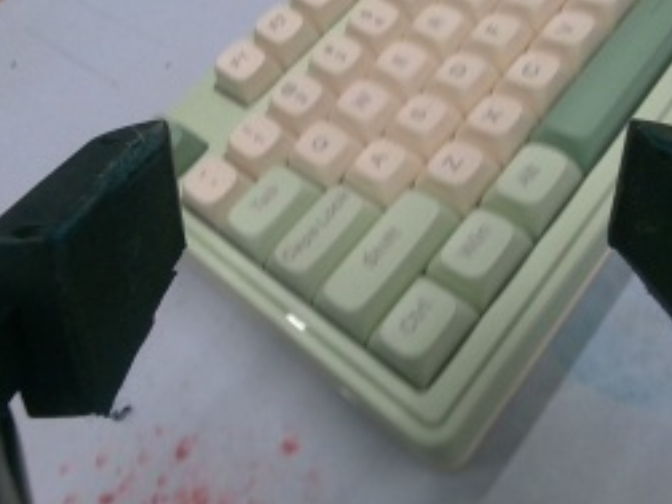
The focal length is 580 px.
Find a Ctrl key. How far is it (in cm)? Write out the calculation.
Position in the image: (427, 323)
Edge pixels: (393, 369), (448, 296)
Apparent size = √((448 − 393)² + (369 − 296)²) = 91 px
Real size ≈ 2.1 cm
Distance = focal length × real size ÷ apparent size = 580 × 2.1 ÷ 91 = 13.4 cm
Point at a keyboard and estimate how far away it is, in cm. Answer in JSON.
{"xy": [542, 6], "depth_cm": 18.0}
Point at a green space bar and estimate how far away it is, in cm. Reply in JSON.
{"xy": [582, 124], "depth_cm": 15.3}
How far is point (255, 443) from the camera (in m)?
0.159
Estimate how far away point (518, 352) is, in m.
0.136
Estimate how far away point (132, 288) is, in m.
0.085
